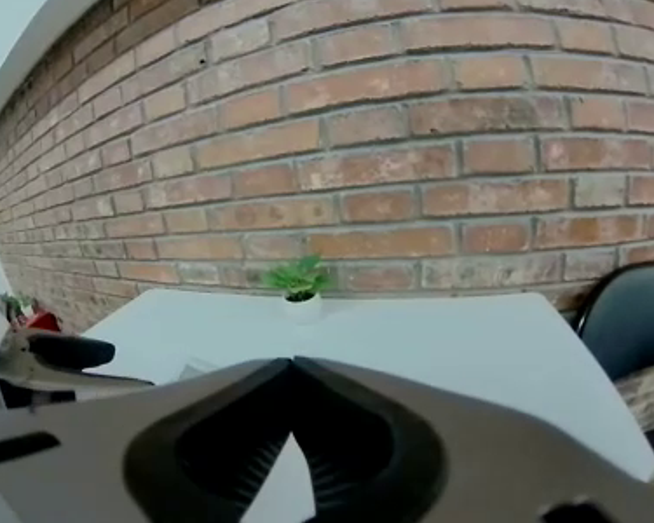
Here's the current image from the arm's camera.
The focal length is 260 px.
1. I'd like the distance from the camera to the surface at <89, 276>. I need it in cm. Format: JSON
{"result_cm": 62.6}
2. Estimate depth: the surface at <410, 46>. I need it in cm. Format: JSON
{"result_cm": 28.2}
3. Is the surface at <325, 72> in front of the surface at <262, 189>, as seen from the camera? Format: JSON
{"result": true}
